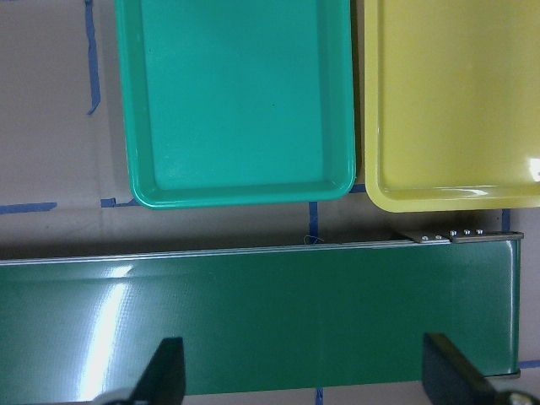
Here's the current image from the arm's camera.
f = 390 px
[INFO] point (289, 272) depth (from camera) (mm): 403
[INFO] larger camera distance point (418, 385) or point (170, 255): point (418, 385)
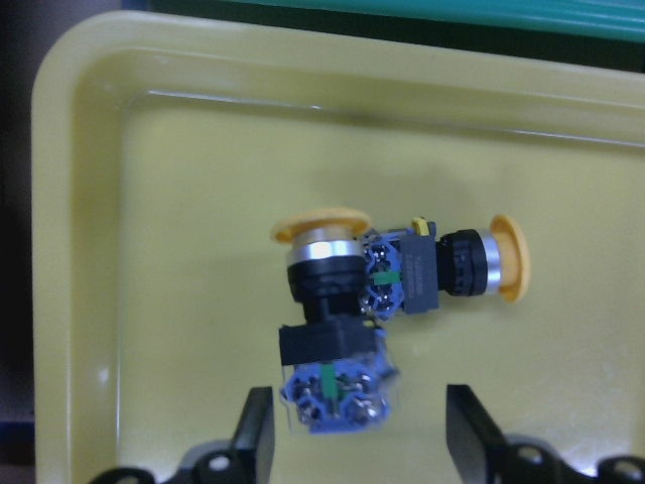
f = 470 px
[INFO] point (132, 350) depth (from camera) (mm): 217
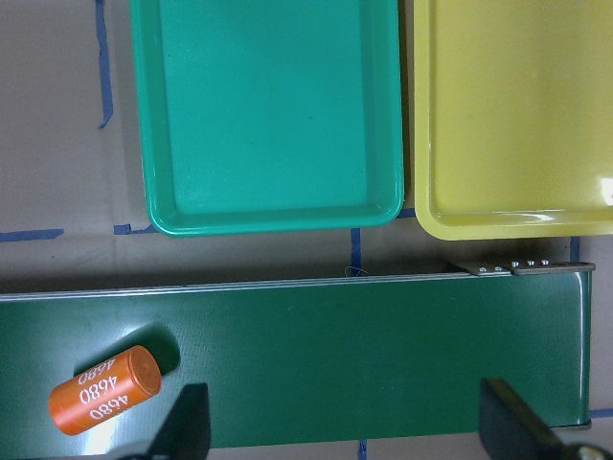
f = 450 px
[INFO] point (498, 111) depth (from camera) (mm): 456
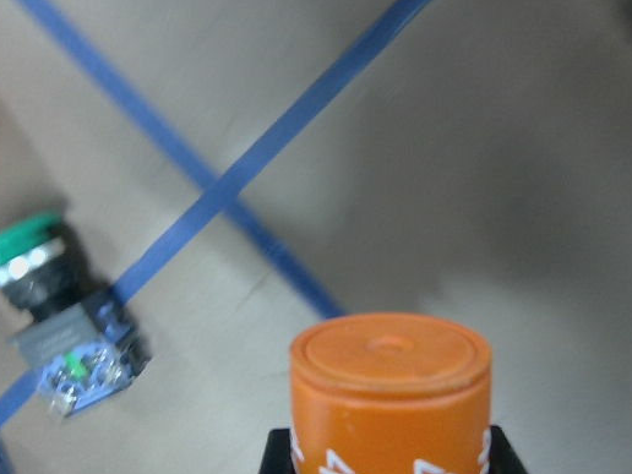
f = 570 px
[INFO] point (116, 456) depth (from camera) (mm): 265
